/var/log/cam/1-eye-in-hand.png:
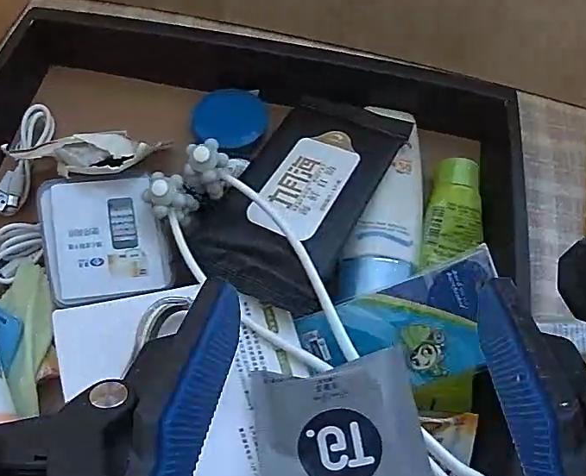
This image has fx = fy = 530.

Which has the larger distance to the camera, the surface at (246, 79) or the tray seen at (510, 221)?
the surface at (246, 79)

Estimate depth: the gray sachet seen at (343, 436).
That's 225 mm.

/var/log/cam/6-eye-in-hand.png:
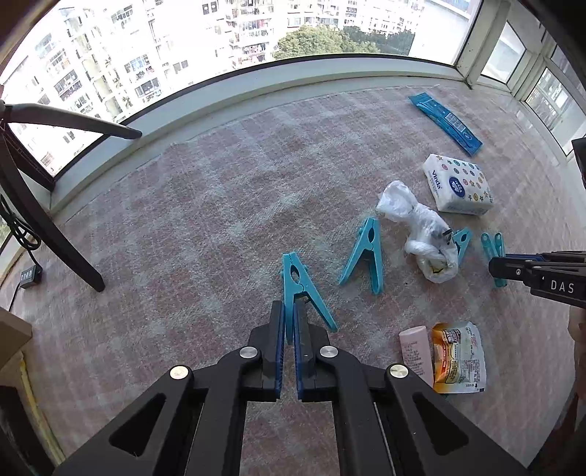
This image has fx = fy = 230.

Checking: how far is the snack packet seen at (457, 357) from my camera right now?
Close to 114 mm.

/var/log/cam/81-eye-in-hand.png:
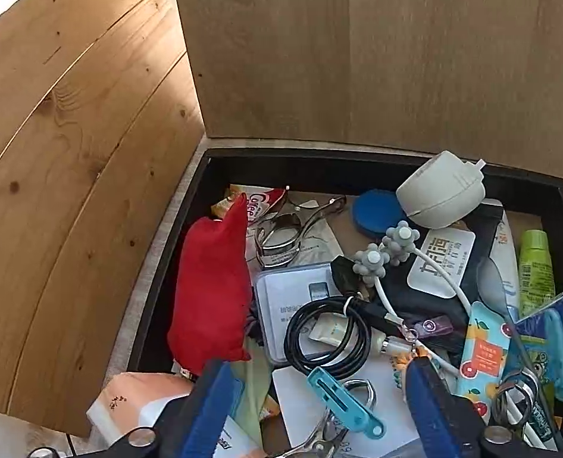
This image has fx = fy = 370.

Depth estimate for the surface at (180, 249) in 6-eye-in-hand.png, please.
The surface at (180, 249) in 6-eye-in-hand.png sits about 158 mm away.

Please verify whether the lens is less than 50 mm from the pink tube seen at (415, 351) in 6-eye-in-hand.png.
no

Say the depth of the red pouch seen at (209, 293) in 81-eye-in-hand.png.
Approximately 222 mm.

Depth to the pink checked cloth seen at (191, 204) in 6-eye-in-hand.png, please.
171 mm.

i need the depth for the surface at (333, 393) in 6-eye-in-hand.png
About 64 mm from the camera.

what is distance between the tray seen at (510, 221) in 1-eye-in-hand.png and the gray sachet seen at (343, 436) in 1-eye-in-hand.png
I get 153 mm.

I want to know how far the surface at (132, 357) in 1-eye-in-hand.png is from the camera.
About 242 mm from the camera.

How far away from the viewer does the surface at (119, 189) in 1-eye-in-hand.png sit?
The depth is 277 mm.

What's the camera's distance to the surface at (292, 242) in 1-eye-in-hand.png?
261 mm from the camera.

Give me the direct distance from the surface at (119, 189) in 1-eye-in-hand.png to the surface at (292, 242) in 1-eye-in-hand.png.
The distance is about 99 mm.

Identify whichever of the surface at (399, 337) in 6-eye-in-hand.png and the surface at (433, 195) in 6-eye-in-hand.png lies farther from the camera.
The surface at (433, 195) in 6-eye-in-hand.png is more distant.

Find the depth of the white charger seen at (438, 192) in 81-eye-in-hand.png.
I'd estimate 247 mm.

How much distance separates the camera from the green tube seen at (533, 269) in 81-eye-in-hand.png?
Roughly 252 mm from the viewpoint.

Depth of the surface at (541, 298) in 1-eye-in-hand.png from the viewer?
The depth is 308 mm.

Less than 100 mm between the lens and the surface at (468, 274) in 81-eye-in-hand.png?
no

